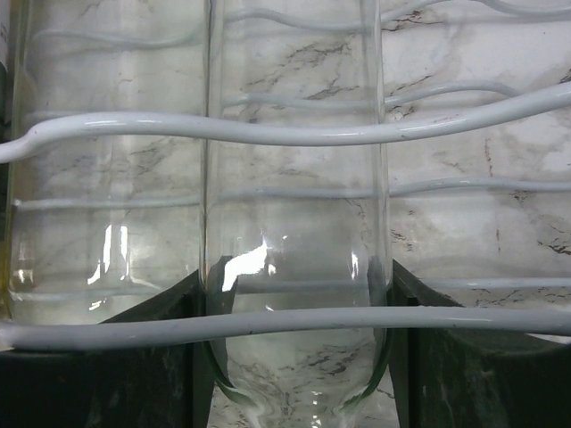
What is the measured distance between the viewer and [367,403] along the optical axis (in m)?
0.16

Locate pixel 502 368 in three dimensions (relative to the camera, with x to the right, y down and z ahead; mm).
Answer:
(30, 21, 51)

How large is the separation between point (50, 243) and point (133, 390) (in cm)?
14.8

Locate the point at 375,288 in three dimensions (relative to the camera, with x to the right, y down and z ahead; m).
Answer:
(0.039, 0.032, 0.165)

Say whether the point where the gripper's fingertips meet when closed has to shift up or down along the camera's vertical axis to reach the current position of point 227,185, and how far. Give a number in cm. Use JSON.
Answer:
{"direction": "up", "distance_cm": 3.3}

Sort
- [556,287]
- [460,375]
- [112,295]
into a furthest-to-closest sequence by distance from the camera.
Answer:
[112,295], [556,287], [460,375]

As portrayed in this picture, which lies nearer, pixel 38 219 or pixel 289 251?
pixel 289 251

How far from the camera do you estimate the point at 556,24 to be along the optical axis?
6.64 inches

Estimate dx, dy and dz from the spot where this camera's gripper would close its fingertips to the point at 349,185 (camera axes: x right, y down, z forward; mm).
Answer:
(21, -33, 23)

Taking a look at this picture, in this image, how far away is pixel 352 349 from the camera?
6.24 inches

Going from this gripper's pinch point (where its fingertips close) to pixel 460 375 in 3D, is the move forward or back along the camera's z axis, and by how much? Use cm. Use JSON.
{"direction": "back", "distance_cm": 8.3}

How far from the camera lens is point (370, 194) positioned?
172 mm

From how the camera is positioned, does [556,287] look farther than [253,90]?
No

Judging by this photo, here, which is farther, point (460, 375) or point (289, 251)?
point (289, 251)

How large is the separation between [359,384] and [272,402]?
3.7 centimetres

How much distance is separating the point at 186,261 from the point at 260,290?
0.04 meters

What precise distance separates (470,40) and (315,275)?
132 millimetres

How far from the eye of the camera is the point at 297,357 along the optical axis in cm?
15.9

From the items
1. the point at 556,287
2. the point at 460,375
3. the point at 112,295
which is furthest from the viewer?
the point at 112,295

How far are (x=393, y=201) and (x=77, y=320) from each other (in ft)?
0.52

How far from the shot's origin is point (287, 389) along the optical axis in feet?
0.53

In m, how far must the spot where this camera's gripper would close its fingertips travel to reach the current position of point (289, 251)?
0.02

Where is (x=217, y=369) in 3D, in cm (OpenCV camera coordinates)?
(-2.3, 5.4, 13.6)

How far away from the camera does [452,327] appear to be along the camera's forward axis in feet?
0.25

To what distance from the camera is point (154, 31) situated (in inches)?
7.91

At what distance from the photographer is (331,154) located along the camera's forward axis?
176mm

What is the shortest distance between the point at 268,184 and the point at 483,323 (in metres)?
0.12
